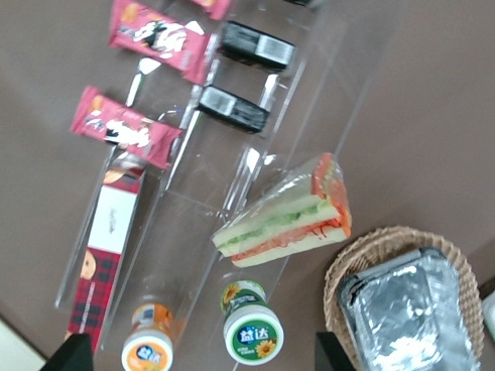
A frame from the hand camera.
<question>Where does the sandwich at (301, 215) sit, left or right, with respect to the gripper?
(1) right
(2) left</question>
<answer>1</answer>
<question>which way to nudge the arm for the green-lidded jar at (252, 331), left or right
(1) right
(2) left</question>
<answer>1</answer>
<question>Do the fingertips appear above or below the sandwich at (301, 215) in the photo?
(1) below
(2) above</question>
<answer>1</answer>
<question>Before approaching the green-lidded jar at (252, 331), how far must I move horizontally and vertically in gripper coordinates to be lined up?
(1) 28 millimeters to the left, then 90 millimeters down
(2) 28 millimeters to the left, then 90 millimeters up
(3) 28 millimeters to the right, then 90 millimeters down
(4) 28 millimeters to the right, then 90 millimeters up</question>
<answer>3</answer>
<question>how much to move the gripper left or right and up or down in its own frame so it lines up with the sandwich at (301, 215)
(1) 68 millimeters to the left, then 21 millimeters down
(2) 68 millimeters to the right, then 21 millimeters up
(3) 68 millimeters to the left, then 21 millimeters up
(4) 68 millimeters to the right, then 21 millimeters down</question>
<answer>2</answer>
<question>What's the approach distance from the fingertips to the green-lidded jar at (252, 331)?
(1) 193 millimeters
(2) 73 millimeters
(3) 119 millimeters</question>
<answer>1</answer>
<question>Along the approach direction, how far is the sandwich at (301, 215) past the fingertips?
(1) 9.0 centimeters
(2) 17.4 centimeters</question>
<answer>2</answer>
